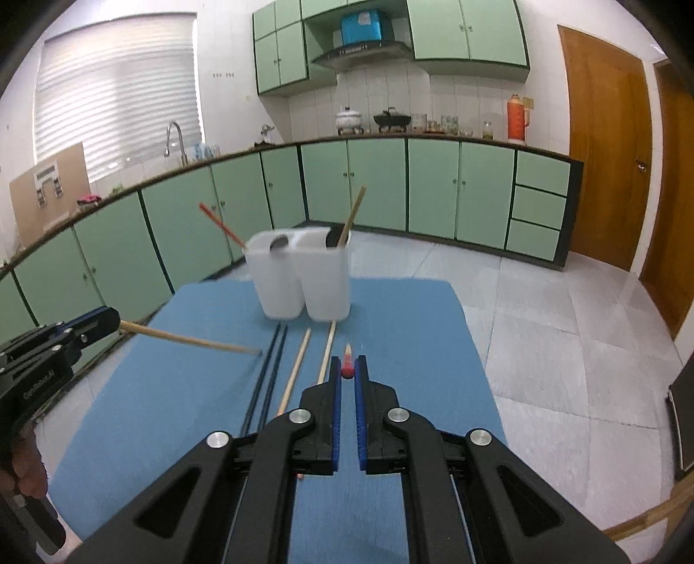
Depth to the spot at column 152, row 194, please. [m]
1.09
Depth of the spot at column 508, row 152 from the viewer? [m]
1.23
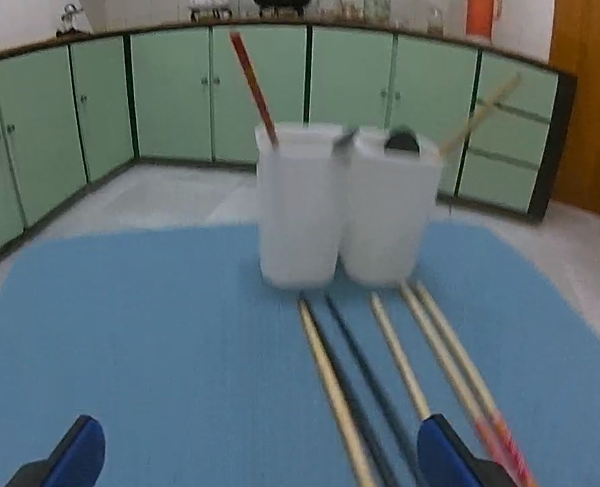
Depth to the spot at column 145, row 279, please. [m]
0.35
Depth of the spot at column 359, row 393 from the viewer? [m]
0.26
